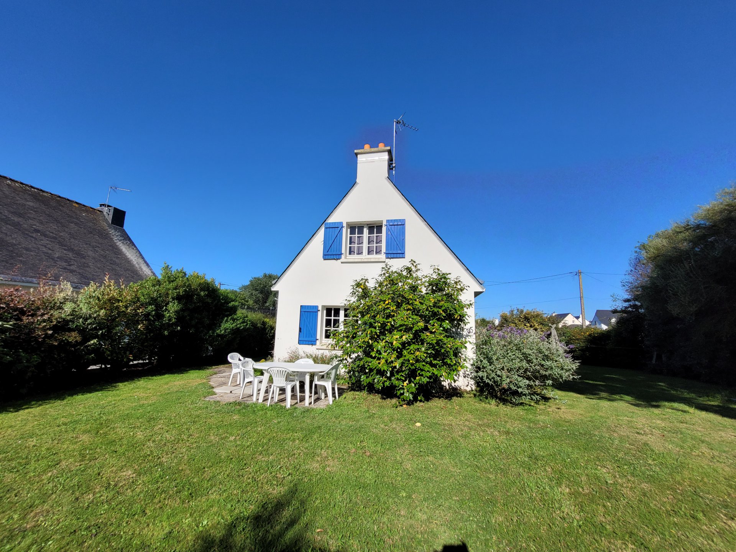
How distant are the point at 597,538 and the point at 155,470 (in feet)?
15.1

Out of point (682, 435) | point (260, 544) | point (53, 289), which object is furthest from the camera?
point (53, 289)

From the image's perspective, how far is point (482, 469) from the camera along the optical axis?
3744 mm

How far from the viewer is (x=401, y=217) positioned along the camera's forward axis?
909 centimetres

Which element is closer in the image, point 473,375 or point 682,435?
point 682,435

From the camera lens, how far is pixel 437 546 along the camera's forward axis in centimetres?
246

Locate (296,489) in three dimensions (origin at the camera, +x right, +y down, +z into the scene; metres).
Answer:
(-0.77, 2.30, 3.19)

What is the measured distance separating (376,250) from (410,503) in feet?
23.1

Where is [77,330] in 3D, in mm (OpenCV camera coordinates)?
(-7114, 1336, 7234)

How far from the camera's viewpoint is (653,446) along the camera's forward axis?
4691 millimetres

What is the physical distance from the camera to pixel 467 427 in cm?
530

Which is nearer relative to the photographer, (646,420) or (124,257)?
(646,420)

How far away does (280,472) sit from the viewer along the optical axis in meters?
3.53

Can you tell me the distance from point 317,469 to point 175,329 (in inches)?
352

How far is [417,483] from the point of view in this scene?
3.37 metres

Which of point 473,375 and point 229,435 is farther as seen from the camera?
point 473,375

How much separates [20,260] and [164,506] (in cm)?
1314

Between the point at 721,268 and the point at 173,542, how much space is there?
54.5ft

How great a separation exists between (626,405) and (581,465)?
503 cm

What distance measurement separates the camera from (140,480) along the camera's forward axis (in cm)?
325

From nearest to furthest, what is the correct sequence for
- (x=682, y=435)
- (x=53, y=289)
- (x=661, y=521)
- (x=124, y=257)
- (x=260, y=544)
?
1. (x=260, y=544)
2. (x=661, y=521)
3. (x=682, y=435)
4. (x=53, y=289)
5. (x=124, y=257)

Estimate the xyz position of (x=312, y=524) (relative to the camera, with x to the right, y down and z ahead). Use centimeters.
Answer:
(-50, 224, 267)

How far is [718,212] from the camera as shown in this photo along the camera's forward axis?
36.3 feet
